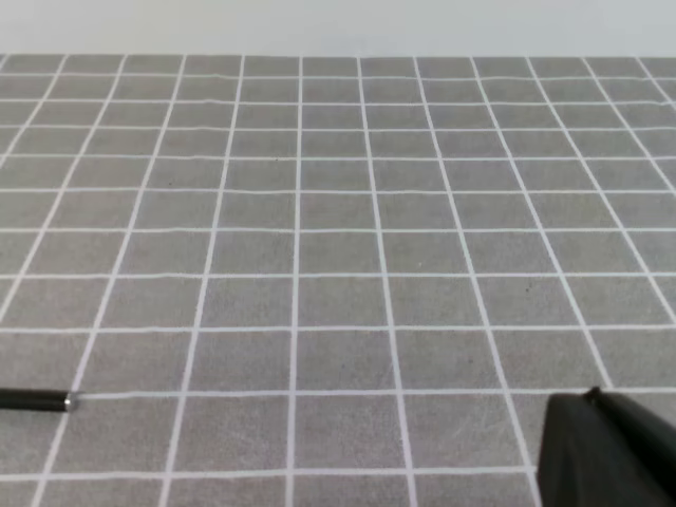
Find the distance between pixel 141,38 and the camera. Report lengths in inches. Roughly is fine. Just the number.
23
Is pixel 100,257 farther from the camera than the pen @ 34,399, or is it the other way around?
pixel 100,257
Which lies at the greater depth: pixel 483,200 or pixel 564,62?
pixel 564,62
Which is the more faraway one, pixel 222,206 or pixel 212,131?
pixel 212,131
From this vantage point, how far off is pixel 534,137? Report lengths in inches. Roughly is fine. Just the number.
20
Any idea how far the pen @ 34,399 is from pixel 141,38? Report lengths in inches. Roughly is fine. Just the number.
16
How far is pixel 212,131 away from pixel 483,200? Report lengths in inches. Roughly is fine. Just the number.
8
what's the real distance pixel 100,257 to pixel 222,206
Report lengths in inches. Roughly is fine. Just the number.
3
